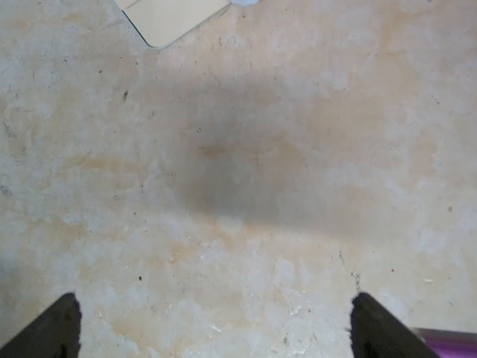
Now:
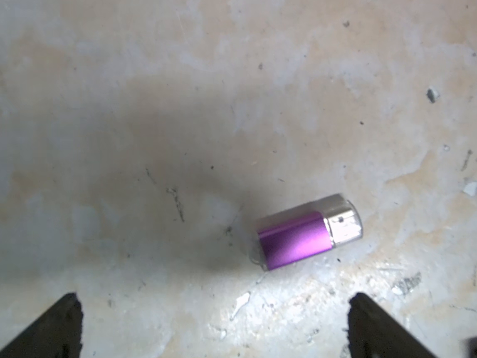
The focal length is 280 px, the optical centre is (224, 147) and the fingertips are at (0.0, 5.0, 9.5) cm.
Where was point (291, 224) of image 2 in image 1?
[456, 345]
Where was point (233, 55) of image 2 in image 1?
[428, 193]
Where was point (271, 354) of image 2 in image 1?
out of view
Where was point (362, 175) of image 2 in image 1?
out of view
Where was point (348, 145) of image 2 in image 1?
out of view
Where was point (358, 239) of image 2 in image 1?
out of view
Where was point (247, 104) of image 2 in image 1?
[432, 233]
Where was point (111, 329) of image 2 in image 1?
out of view
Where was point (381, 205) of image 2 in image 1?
out of view
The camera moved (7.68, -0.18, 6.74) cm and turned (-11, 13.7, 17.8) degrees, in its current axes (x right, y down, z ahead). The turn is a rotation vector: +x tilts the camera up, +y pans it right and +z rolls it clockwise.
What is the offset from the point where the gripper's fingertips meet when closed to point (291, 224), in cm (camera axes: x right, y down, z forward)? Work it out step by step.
Match in image 1: (456, 345)
Lens distortion: small
Without the rotation = (456, 345) rotated by (11, -13.7, -17.8) degrees = (378, 200)
Parallax in x = 378 − 291 = 87 px
Pixels from centre = 378 − 224 = 154 px
Depth = (focal length × move right − pixels from centre × move ahead) ÷ parallax = (280 × 7.68 − 154 × 6.74) ÷ 87 = (2150.4 − 1037.96) ÷ 87 = 1112.44 ÷ 87 = 12.8 cm
Right of the camera ≈ 3.0 cm
Down from the camera ≈ 3.3 cm
From the fingertips = (right, down, depth) − fingertips = (3.0, 3.3, 12.8) − (0.0, 5.0, 9.5) = (3.0, -1.7, 3.3) cm
Would closing now pinch that exact spot? no
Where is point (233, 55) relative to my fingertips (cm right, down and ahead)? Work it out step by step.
Match in image 1: (428, 193)
Lens distortion: small
Without the rotation = (428, 193) rotated by (11, -13.7, -17.8) degrees = (337, 90)
Parallax in x = 337 − 233 = 104 px
Pixels from centre = 337 − 224 = 113 px
Depth = (focal length × move right − pixels from centre × move ahead) ÷ parallax = (280 × 7.68 − 113 × 6.74) ÷ 104 = (2150.4 − 761.62) ÷ 104 = 1388.78 ÷ 104 = 13.4 cm
Right of the camera ≈ 0.4 cm
Down from the camera ≈ -4.1 cm
From the fingertips = (right, down, depth) − fingertips = (0.4, -4.1, 13.4) − (0.0, 5.0, 9.5) = (0.4, -9.1, 3.9) cm
Would closing now pinch that exact spot? no
